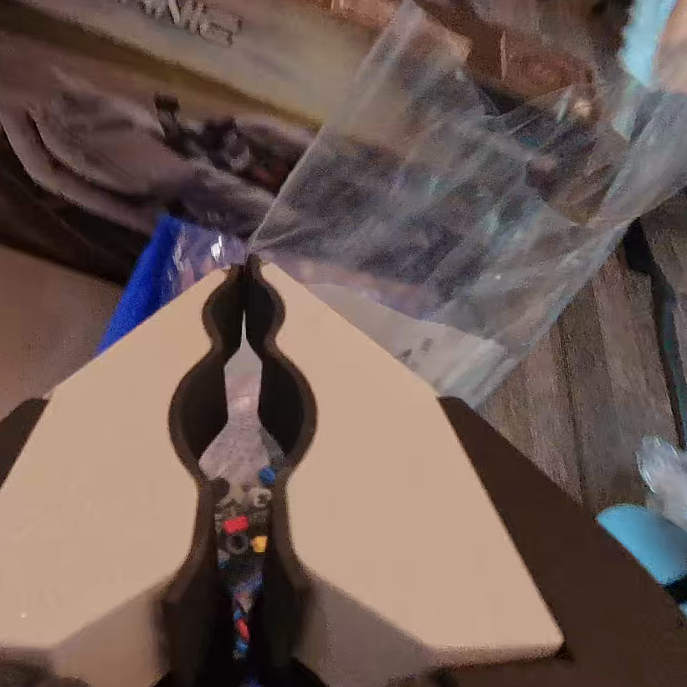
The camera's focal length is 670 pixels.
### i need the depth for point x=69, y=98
Point x=69, y=98 is at a depth of 15.4 in.

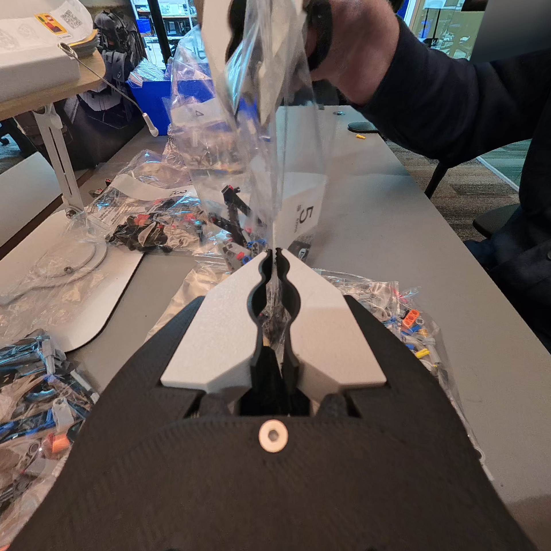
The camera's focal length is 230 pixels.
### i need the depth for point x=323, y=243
Point x=323, y=243 is at a depth of 11.7 in.

